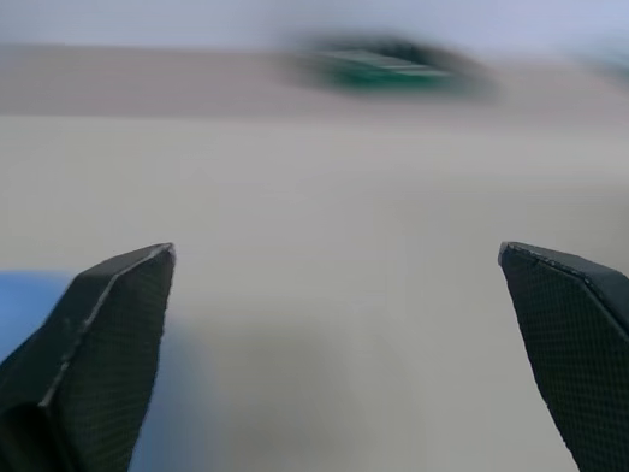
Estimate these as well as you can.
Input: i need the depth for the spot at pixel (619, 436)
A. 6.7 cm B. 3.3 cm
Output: A
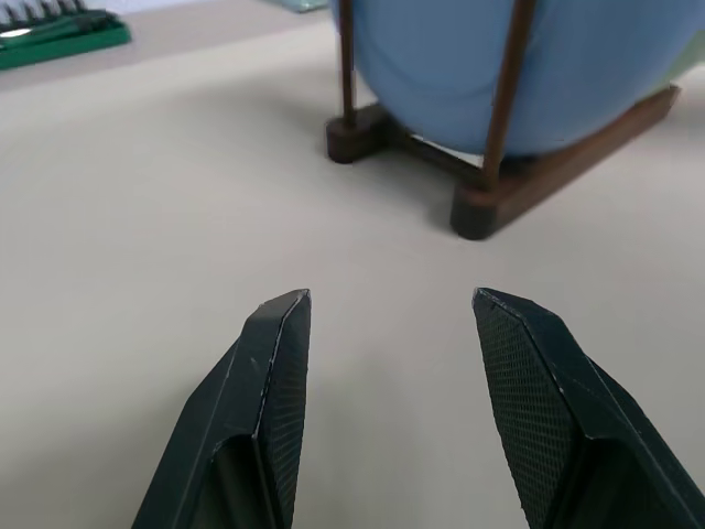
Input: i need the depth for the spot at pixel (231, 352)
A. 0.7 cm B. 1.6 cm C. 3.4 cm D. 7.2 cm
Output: D
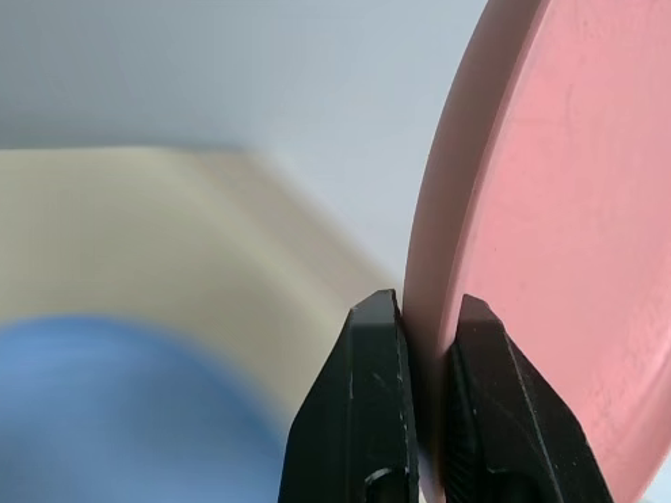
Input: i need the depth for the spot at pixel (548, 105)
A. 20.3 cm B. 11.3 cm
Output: B
